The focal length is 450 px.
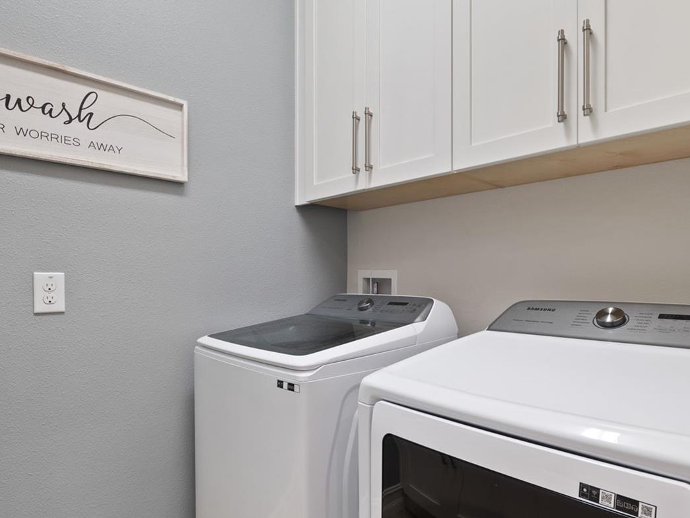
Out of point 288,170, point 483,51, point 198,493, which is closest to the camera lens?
point 483,51

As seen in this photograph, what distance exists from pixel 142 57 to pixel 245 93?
0.38 m

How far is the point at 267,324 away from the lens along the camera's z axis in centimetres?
163

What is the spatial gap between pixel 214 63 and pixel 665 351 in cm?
171

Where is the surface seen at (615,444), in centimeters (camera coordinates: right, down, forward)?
(35, 24, 55)

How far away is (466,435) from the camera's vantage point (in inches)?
27.9

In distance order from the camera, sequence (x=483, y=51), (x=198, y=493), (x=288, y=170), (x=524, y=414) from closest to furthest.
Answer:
(x=524, y=414) → (x=483, y=51) → (x=198, y=493) → (x=288, y=170)

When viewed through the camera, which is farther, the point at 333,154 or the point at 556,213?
the point at 333,154

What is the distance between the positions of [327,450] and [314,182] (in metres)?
1.09

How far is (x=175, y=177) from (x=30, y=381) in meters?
0.77

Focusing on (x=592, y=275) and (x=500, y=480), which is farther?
(x=592, y=275)

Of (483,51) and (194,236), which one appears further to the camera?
(194,236)

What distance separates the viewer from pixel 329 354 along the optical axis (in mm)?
1150

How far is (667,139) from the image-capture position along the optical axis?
1021 mm

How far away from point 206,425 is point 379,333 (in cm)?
66

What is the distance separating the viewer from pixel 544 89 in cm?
113

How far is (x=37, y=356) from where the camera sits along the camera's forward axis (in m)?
1.36

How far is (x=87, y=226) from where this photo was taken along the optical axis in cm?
146

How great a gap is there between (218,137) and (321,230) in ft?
1.89

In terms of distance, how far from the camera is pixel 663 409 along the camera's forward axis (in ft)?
2.04

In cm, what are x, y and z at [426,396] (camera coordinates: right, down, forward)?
(15, 25, 79)

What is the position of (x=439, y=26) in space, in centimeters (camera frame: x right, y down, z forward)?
(29, -71, 138)

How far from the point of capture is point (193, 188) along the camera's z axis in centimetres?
167
